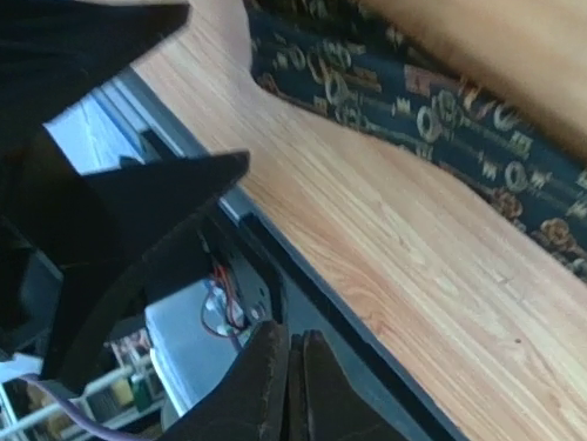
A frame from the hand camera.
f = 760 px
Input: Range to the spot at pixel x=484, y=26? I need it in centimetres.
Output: 21.3
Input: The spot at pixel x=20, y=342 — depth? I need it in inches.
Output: 11.6
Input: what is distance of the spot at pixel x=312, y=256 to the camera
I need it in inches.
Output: 16.0
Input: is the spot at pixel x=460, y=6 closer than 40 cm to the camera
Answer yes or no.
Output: Yes.
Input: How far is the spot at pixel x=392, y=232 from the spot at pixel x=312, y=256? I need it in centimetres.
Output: 9.8
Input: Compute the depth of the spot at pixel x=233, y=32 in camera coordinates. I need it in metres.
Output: 0.375
